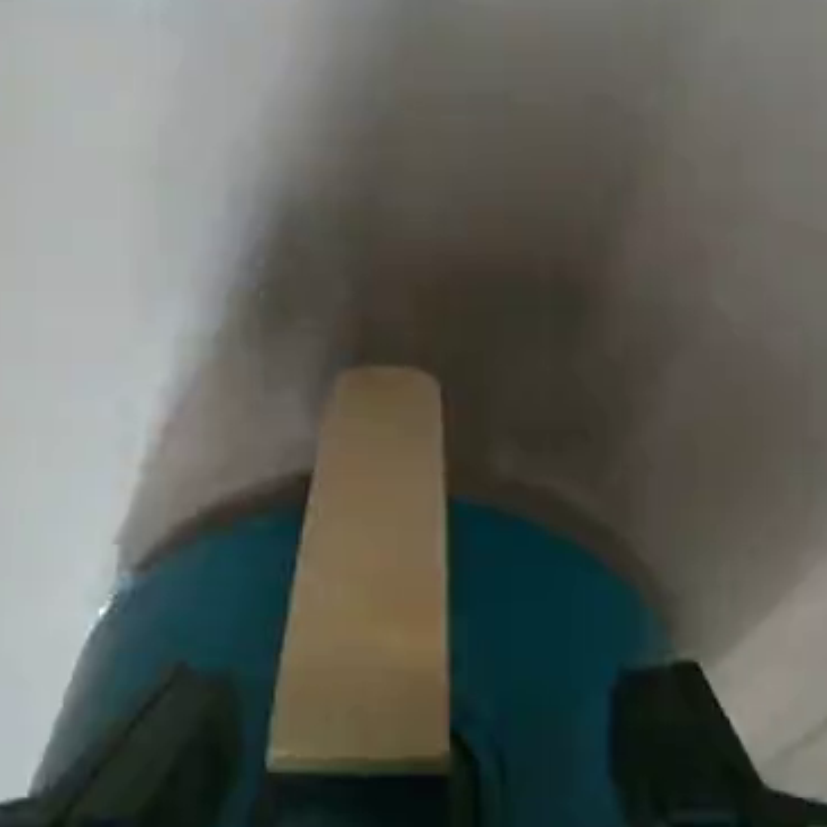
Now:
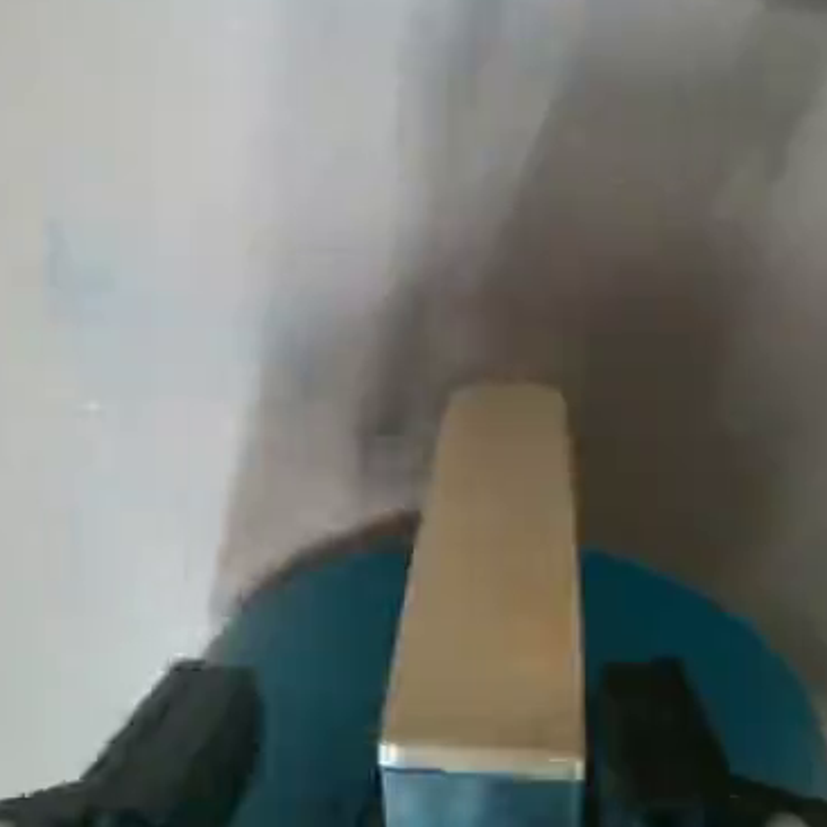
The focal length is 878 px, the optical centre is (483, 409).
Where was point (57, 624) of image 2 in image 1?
out of view
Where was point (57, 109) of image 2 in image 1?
out of view
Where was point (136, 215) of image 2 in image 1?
out of view
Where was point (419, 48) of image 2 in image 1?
out of view
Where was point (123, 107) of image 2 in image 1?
out of view
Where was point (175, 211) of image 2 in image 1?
out of view
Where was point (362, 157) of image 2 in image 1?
out of view
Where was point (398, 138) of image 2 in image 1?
out of view
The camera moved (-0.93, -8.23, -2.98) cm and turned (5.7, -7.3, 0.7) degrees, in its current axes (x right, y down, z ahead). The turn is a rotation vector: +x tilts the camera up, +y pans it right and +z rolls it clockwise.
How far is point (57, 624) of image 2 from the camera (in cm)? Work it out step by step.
In image 1: out of view, so can't triangulate
Estimated depth ≈ 30.2 cm
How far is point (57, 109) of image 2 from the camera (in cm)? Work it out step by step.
In image 1: out of view, so can't triangulate
Estimated depth ≈ 21.5 cm
